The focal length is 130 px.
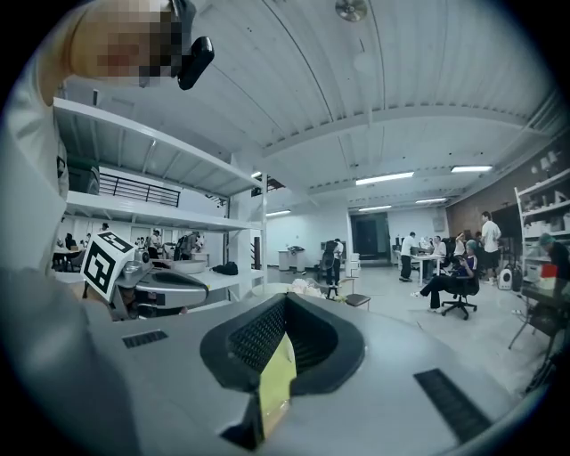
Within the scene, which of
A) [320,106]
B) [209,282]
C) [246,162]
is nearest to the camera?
[209,282]

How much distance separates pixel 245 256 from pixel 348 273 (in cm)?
413.1

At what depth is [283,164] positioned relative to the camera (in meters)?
2.69

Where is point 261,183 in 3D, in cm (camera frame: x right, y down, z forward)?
(-24.3, -43.4, 127.6)

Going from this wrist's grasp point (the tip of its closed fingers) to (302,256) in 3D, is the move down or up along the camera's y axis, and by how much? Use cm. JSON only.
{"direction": "down", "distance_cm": 96.8}

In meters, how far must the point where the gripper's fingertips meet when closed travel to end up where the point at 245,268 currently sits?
1.60

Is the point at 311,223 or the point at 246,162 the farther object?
the point at 311,223

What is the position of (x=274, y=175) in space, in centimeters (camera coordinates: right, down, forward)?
(-22.6, -105.5, 256.7)

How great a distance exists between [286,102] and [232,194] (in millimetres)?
1323

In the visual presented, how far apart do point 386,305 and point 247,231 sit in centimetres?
283.3

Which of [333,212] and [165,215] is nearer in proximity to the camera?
[165,215]

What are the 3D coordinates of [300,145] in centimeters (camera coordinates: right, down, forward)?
(21.9, -125.4, 185.7)

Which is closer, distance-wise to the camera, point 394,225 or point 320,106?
point 320,106

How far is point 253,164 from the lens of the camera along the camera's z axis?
202.1cm

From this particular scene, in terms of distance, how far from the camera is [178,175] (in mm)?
976

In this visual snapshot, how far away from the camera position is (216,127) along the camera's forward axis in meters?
1.40

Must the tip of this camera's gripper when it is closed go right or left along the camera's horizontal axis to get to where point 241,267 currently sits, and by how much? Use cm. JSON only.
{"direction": "left", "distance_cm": 51.6}

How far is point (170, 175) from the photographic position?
948 mm

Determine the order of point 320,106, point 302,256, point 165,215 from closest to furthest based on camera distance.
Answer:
point 165,215
point 320,106
point 302,256

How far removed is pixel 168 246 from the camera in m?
4.75

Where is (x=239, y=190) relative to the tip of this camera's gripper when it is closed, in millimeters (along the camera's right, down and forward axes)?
(-510, -471, 1302)

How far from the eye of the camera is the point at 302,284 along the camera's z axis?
47.5 centimetres

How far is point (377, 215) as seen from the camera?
518.6 centimetres

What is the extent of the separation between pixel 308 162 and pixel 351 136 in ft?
3.30

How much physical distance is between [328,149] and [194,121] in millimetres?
2119

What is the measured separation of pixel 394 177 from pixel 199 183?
10.590ft

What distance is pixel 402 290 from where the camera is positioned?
2.48 meters
